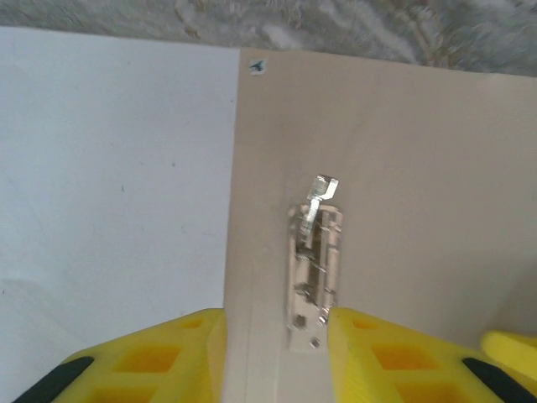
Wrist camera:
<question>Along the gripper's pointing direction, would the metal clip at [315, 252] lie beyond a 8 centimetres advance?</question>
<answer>Yes</answer>
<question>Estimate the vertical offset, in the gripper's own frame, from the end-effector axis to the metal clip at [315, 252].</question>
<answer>Down: 5.8 centimetres</answer>
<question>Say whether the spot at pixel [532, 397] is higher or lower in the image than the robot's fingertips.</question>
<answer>Lower</answer>
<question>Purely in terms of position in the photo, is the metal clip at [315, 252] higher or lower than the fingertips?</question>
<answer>Higher</answer>
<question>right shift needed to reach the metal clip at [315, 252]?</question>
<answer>Yes</answer>
